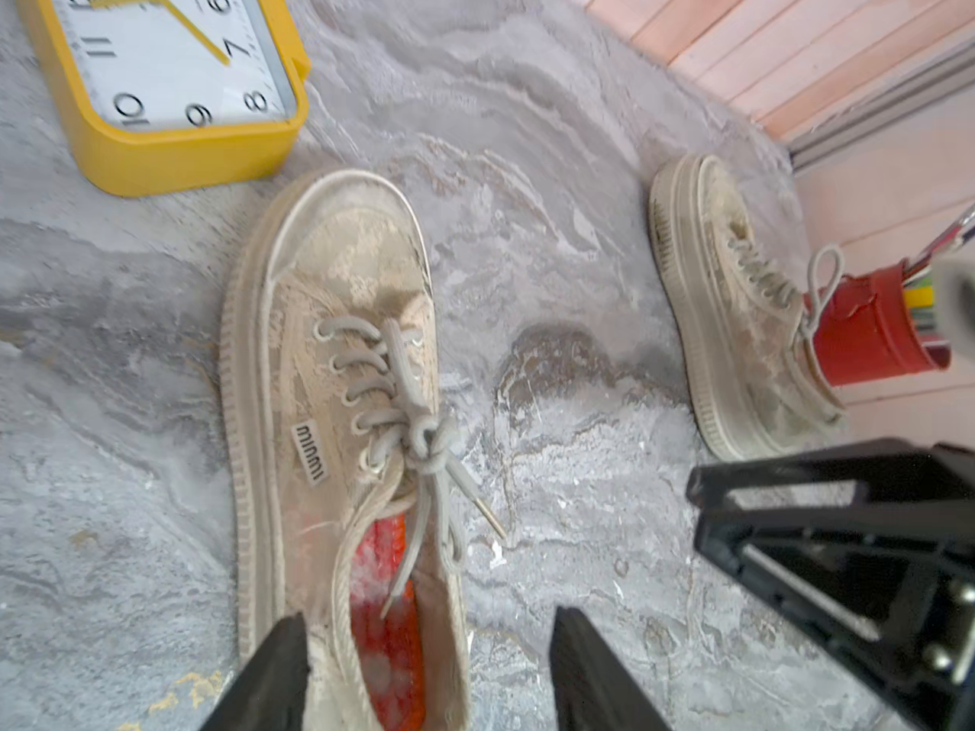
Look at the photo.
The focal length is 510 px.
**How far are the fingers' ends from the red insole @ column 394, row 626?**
Straight-line range from the fingertips to the red insole @ column 394, row 626: 0.13 metres.

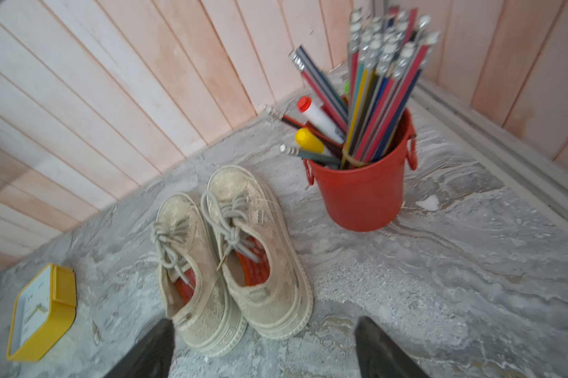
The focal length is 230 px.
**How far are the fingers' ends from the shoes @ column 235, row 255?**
Straight-line range from the fingertips to the shoes @ column 235, row 255: 0.17 metres.

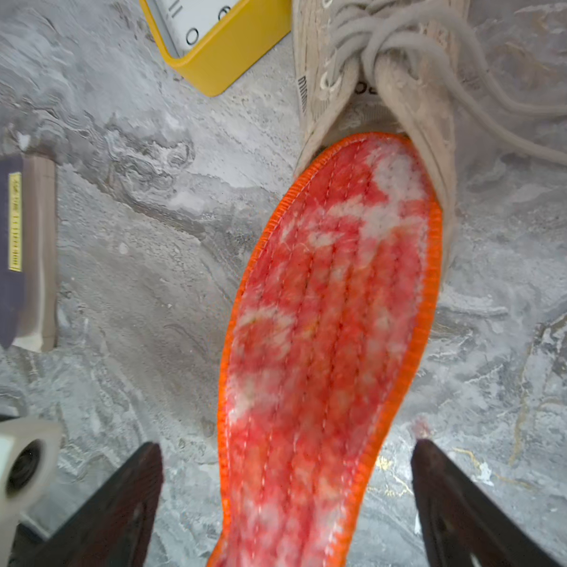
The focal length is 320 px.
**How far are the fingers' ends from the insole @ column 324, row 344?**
Straight-line range from the fingertips to the insole @ column 324, row 344: 0.04 metres.

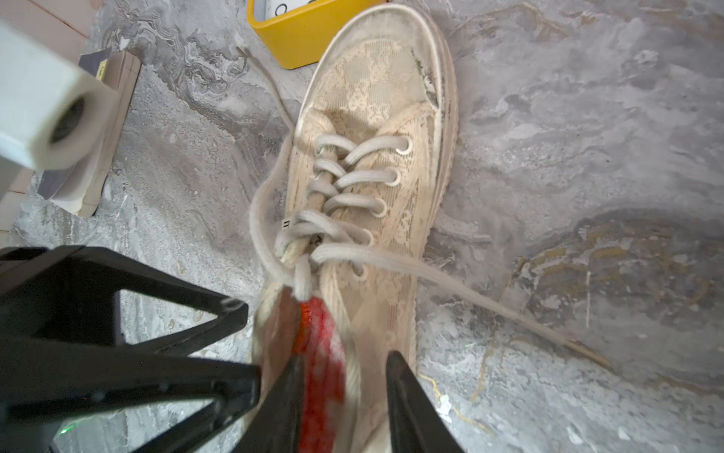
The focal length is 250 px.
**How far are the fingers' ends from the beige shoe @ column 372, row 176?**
Straight-line range from the fingertips to the beige shoe @ column 372, row 176: 0.08 metres.

